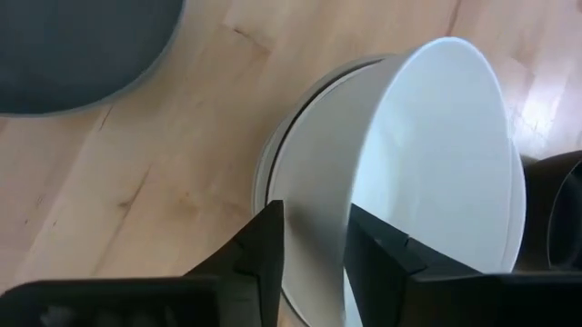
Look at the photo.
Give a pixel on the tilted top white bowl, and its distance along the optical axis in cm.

(427, 173), 17.4 centimetres

